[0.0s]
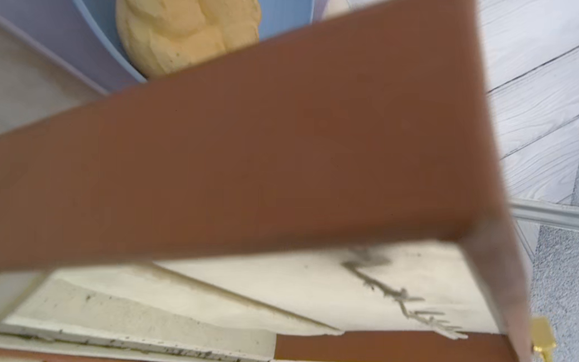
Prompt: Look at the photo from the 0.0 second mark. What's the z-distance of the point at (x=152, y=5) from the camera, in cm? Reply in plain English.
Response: In camera coordinates, the point at (x=152, y=5) has a depth of 18.6 cm.

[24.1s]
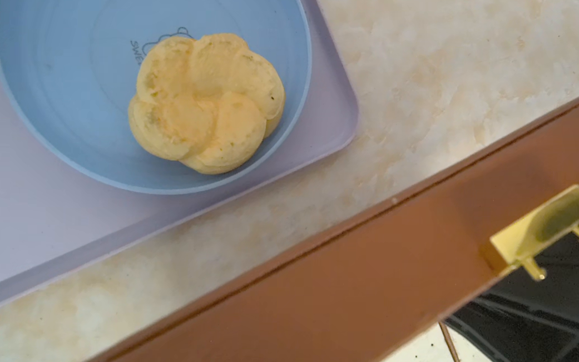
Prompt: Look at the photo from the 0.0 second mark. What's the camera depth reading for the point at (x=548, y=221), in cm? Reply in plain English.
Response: From the lens, the point at (x=548, y=221) is about 64.3 cm away.

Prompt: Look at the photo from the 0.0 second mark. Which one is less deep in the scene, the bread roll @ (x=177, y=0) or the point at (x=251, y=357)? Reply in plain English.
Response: From the camera's viewpoint, the closer of the bread roll @ (x=177, y=0) and the point at (x=251, y=357) is the bread roll @ (x=177, y=0).

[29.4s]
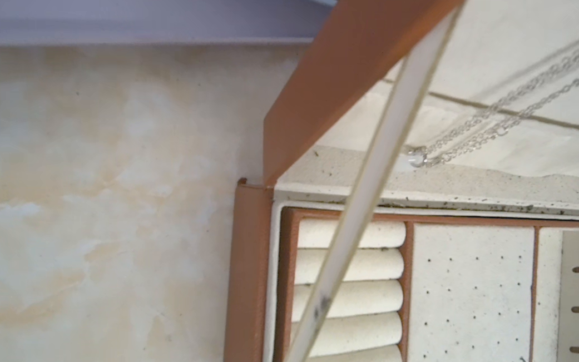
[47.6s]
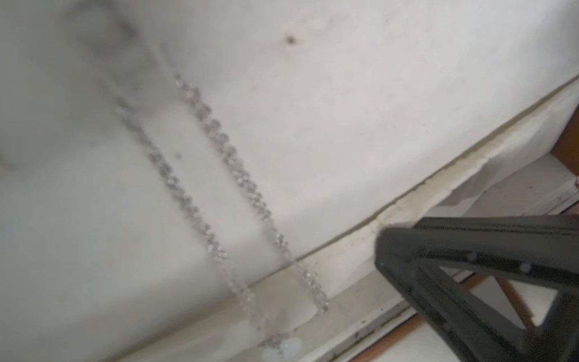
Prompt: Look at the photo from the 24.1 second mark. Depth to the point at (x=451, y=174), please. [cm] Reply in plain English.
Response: The depth of the point at (x=451, y=174) is 9.9 cm.

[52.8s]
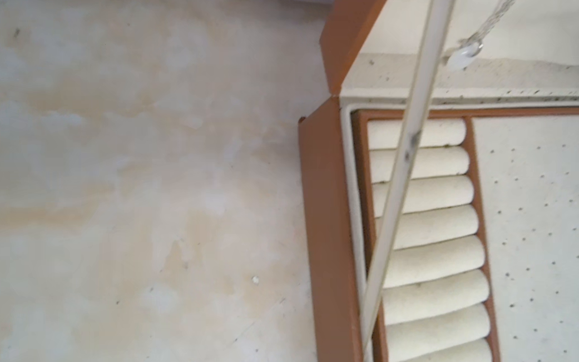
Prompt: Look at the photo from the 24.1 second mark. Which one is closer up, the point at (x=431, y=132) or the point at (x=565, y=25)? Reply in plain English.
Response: Of the point at (x=431, y=132) and the point at (x=565, y=25), the shallower in depth is the point at (x=431, y=132).

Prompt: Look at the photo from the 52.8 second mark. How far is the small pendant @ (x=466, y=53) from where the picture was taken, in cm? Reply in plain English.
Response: The small pendant @ (x=466, y=53) lies at roughly 16.1 cm from the camera.

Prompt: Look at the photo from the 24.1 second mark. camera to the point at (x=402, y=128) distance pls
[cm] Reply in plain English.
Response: The camera sees the point at (x=402, y=128) at a depth of 32.6 cm.

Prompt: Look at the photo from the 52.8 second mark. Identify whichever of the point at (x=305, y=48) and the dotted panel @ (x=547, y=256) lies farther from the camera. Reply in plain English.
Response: Comparing how far the point at (x=305, y=48) and the dotted panel @ (x=547, y=256) are from the camera, the farther is the point at (x=305, y=48).

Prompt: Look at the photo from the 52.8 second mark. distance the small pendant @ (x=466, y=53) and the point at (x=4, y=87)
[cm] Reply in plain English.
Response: The actual distance between the small pendant @ (x=466, y=53) and the point at (x=4, y=87) is close to 20.9 cm.

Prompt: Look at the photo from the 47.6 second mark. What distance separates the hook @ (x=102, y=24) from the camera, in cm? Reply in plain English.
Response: The hook @ (x=102, y=24) is at a depth of 4.6 cm.

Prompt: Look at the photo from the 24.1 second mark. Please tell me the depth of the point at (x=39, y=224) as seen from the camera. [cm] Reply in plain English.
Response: The point at (x=39, y=224) lies at roughly 25.5 cm from the camera.

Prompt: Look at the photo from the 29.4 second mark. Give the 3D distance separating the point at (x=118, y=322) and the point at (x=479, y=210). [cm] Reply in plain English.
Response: A straight line from the point at (x=118, y=322) to the point at (x=479, y=210) would be 18.8 cm long.

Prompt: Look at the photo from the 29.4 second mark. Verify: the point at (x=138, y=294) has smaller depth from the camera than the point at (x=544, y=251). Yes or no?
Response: Yes

